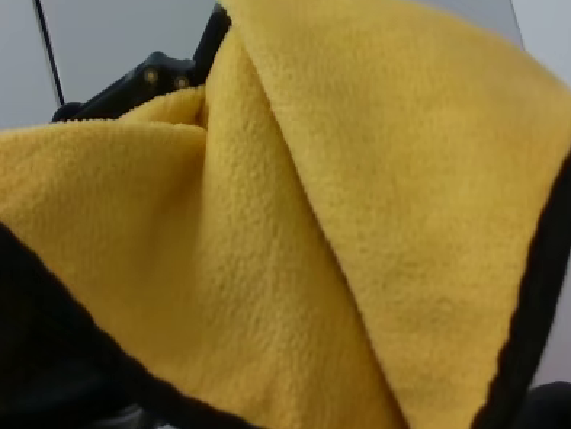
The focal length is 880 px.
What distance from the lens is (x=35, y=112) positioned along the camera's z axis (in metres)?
0.691

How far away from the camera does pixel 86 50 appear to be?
705 mm

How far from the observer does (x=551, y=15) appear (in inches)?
29.80

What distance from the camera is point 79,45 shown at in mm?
704
